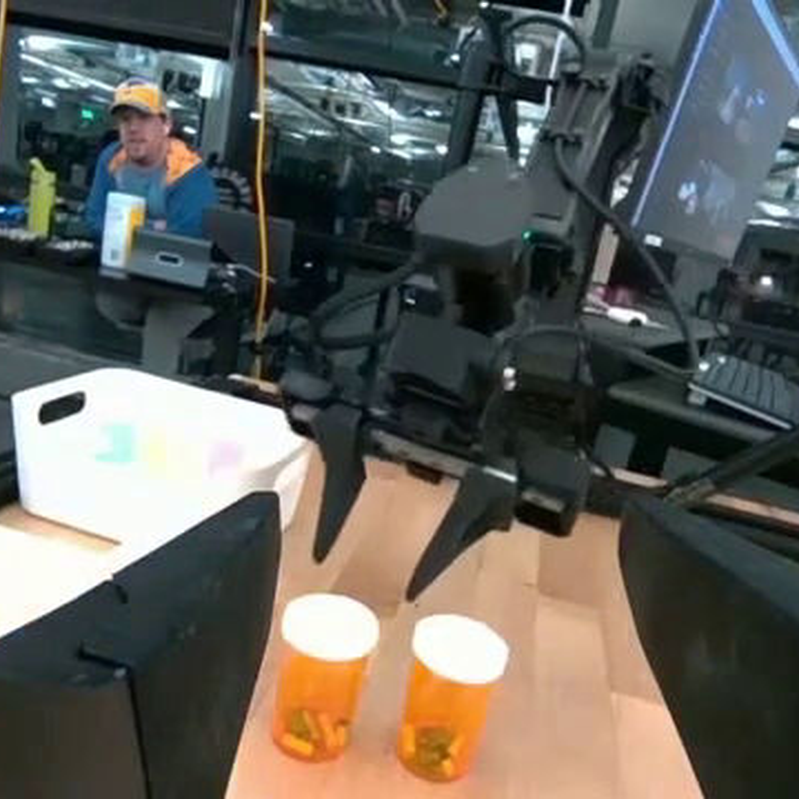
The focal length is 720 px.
the orange bottle @ [327, 622] lateral position vs fingertips - 3.9 centimetres to the left
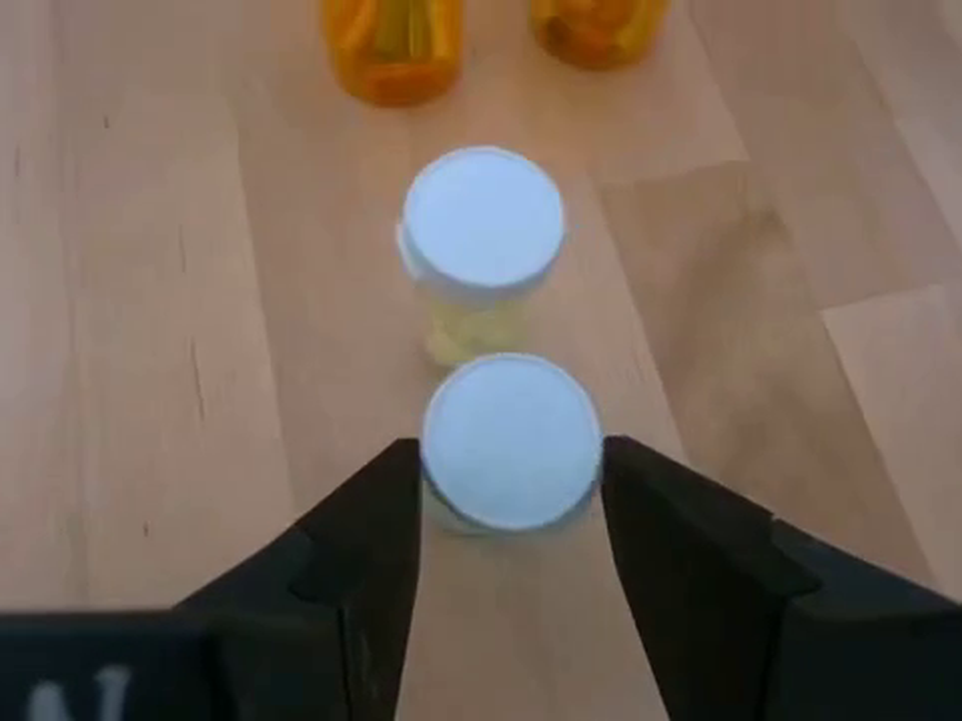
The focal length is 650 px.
the orange bottle @ [393, 39] lateral position vs fingertips - 3.0 centimetres to the left
